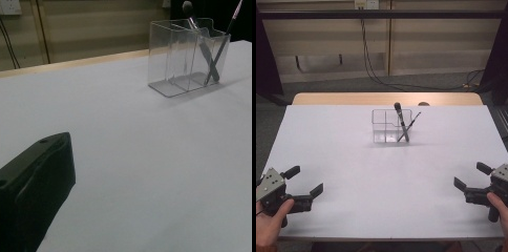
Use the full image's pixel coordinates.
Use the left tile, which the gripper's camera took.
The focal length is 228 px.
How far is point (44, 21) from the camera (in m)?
1.285
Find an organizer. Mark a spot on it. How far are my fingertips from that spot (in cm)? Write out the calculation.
Where the fingertips would meet: pixel (177, 139), depth ≈ 11.2 cm
Organizer: pixel (187, 57), depth ≈ 33.2 cm
Forward = object depth - fingertip depth = 33.2 - 11.2 = 22.0 cm
Right of the fingertips ≈ 3.6 cm
Down from the fingertips ≈ -10.7 cm
Distance = sqrt(forward^2 + right^2 + down^2) = sqrt(22.0^2 + 3.6^2 + (-10.7)^2) = 24.7 cm
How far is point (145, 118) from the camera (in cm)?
30.2
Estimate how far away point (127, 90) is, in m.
0.363
